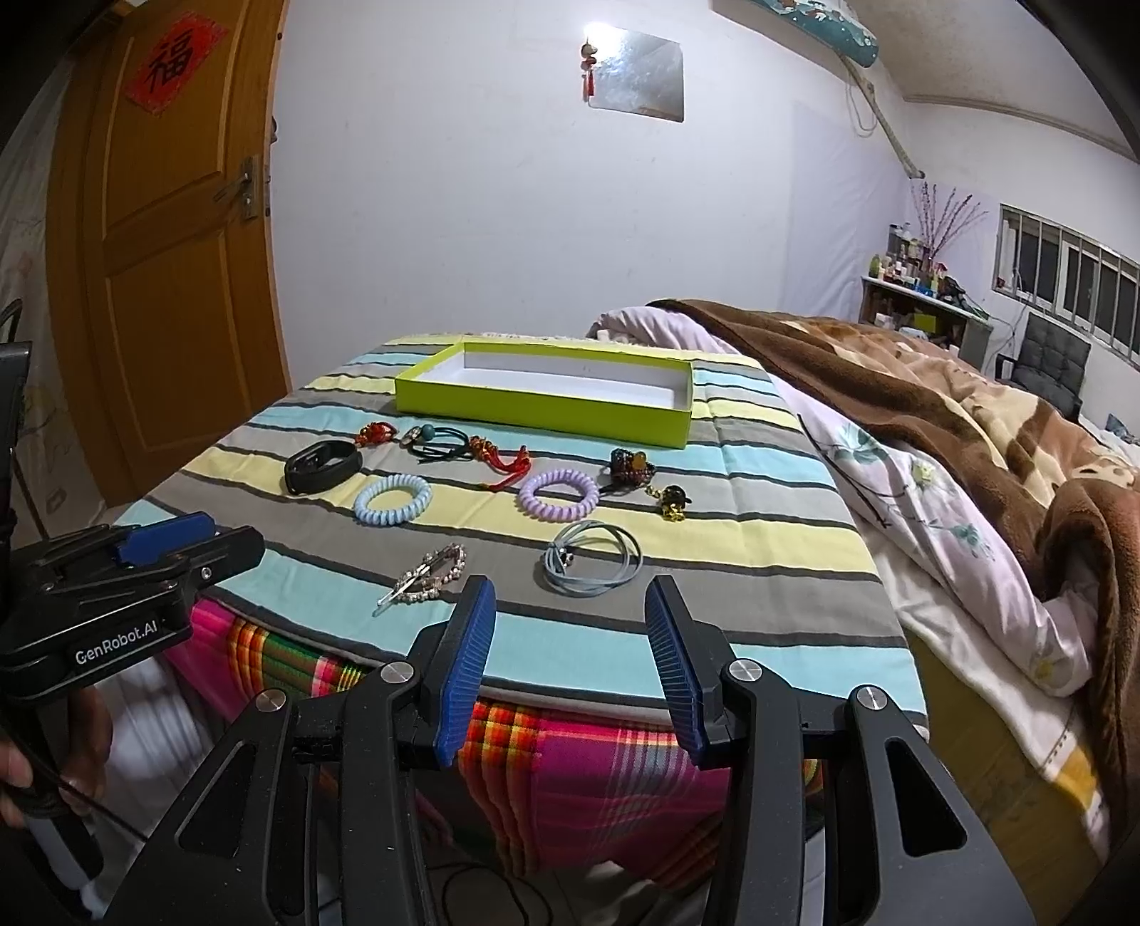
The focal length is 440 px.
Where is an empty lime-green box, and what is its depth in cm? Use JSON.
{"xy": [542, 412], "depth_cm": 36.6}
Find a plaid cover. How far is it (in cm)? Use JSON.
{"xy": [571, 770], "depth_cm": 14.0}
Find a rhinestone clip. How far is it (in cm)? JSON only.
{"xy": [426, 572], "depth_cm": 22.5}
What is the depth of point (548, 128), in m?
1.134
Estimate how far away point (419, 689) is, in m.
0.074
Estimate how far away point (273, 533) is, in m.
0.242
